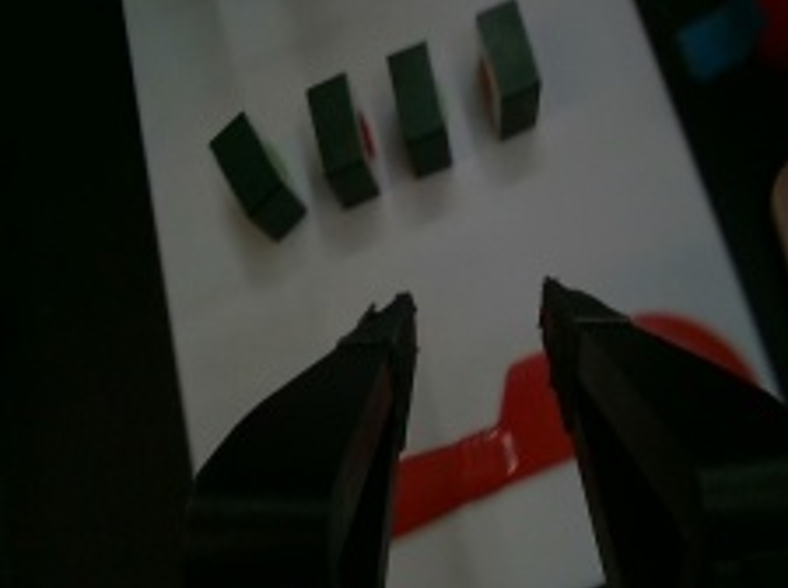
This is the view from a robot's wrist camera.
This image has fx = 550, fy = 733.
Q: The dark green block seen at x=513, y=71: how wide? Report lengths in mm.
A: 22 mm
